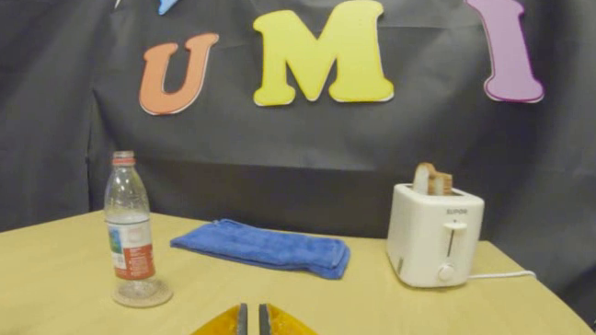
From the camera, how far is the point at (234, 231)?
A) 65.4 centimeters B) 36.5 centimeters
A
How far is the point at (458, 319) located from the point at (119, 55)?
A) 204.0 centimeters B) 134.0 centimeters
B
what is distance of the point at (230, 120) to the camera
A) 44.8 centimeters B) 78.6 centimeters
B
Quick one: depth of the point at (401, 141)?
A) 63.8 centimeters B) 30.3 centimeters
A
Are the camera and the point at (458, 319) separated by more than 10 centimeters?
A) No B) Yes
B
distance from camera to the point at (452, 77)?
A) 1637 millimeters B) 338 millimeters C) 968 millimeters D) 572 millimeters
D
